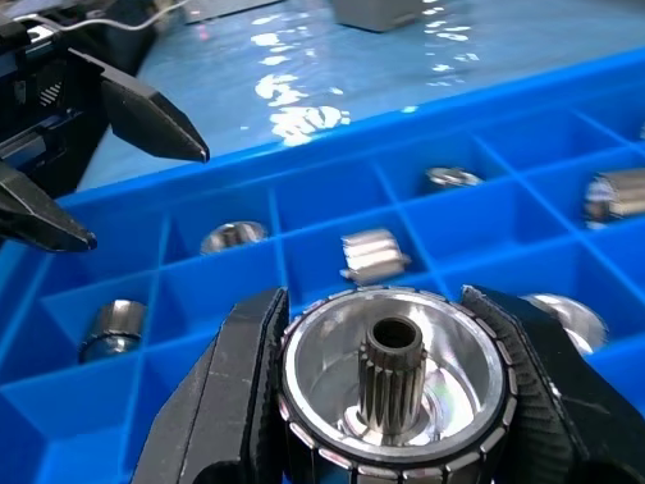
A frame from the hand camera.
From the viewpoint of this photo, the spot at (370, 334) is 3 inches away.
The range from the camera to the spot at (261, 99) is 20 inches.
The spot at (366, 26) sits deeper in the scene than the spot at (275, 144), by 15 inches.
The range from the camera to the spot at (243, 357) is 3 inches.
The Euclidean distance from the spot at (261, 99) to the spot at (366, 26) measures 9 inches.
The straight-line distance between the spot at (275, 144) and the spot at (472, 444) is 8 inches.
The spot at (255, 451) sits 2 inches from the camera.
